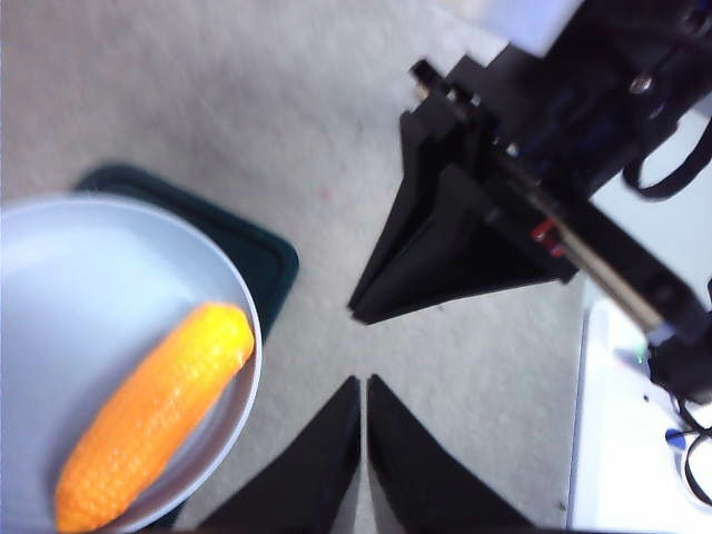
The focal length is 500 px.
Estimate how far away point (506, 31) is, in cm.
14.5
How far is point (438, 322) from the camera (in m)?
0.399
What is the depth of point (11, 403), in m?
0.285
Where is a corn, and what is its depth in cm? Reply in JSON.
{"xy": [156, 417], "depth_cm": 26.8}
